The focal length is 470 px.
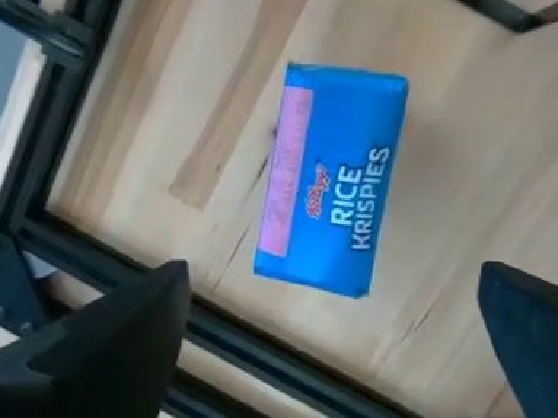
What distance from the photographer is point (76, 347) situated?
67mm

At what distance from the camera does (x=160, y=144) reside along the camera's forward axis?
0.29 metres

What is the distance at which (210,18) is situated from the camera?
0.26m

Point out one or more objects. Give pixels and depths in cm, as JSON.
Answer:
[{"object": "black frame rail", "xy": [34, 213], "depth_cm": 29.9}]

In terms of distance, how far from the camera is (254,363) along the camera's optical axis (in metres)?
0.30

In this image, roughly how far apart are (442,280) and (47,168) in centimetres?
24.8

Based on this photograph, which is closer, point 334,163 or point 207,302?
point 334,163

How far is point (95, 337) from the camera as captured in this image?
70mm

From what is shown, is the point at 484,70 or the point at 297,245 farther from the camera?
the point at 484,70

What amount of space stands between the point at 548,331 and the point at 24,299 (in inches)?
12.06

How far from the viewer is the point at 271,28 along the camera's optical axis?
0.850 feet

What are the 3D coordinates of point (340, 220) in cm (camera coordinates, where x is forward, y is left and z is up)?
(14.7, -1.9, -0.4)

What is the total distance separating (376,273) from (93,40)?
0.685 feet

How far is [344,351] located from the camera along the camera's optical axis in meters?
0.30

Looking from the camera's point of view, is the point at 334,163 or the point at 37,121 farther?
the point at 37,121

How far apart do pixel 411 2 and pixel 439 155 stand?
83 millimetres

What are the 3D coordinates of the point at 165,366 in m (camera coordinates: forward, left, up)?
(0.093, 0.022, -0.031)

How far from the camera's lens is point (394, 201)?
27.1cm
